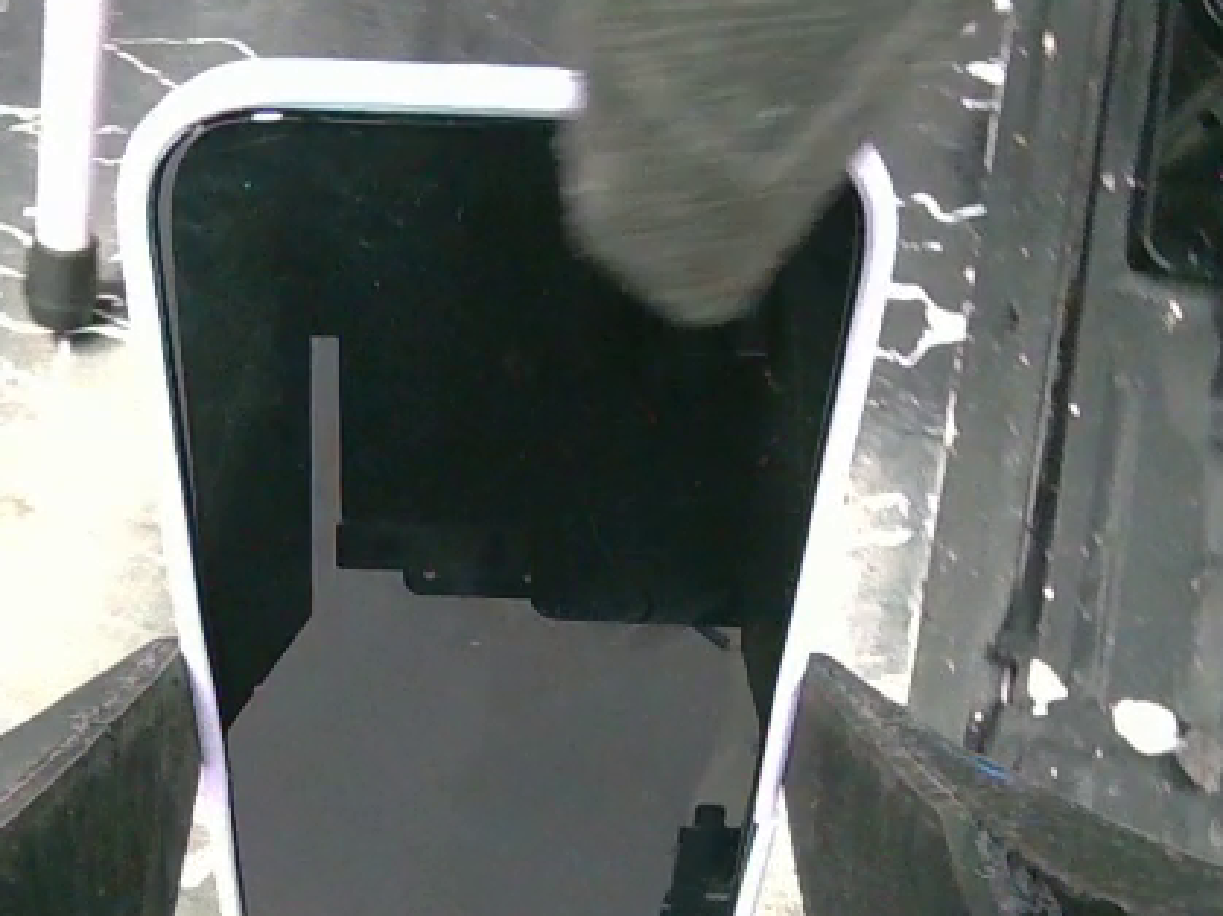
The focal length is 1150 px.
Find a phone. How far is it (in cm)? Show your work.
Position in the image: (494, 541)
Edge pixels: (170, 558), (799, 593)
Size in the image = sqrt((799 - 170)^2 + (593 - 558)^2) = 630 px
Physical size ≈ 7.0 cm
Distance from the camera = focal length * physical size / size in the image = 1150 * 7.0 / 630 = 12.8 cm
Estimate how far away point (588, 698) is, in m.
0.139
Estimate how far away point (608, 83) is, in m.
0.079
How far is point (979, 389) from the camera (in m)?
0.320
